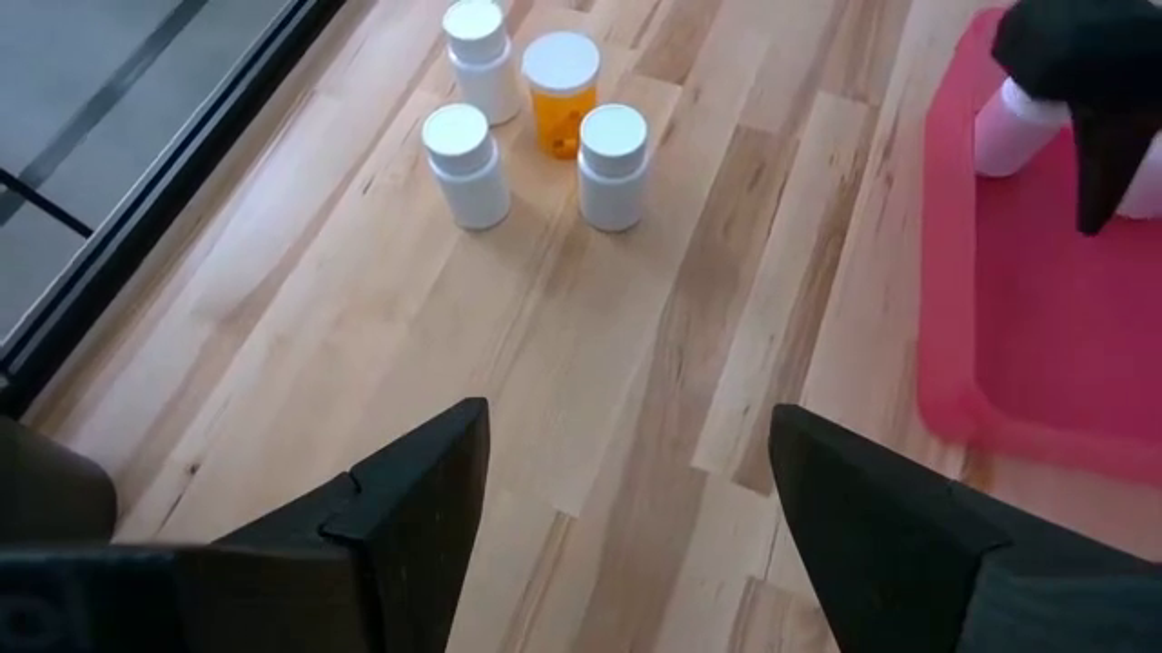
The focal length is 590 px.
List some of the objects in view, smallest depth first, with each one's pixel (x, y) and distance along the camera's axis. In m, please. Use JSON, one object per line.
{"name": "white pill bottle", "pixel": [612, 158], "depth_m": 0.307}
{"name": "white pill bottle", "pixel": [463, 156], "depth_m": 0.310}
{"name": "red plastic tray", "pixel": [1041, 338], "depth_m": 0.332}
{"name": "orange pill bottle", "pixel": [560, 69], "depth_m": 0.334}
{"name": "white pill bottle", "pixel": [480, 44], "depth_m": 0.346}

